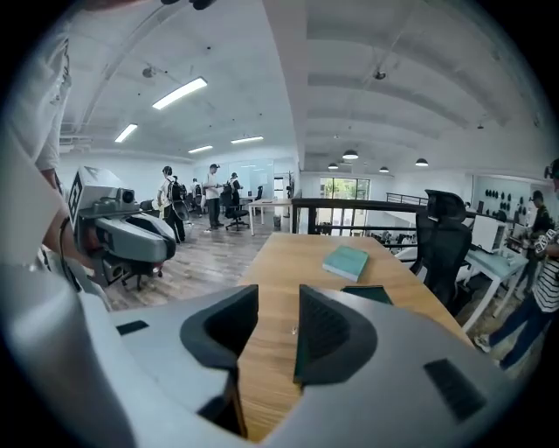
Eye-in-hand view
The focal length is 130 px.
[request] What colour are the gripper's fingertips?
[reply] The fingertips are black.
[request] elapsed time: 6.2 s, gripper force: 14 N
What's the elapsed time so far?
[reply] The elapsed time is 6.2 s.
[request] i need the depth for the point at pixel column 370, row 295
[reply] 0.31 metres
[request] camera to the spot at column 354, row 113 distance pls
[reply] 3.08 metres
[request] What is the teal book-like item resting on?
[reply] It's resting on the wooden table.
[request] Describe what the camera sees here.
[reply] A fisheye view over a gripper's grey and black jaws shows a wooden table in a bright open office, with several people standing in the background.
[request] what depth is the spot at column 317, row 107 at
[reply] 3.05 metres
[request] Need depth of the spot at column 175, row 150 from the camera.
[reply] 4.62 metres
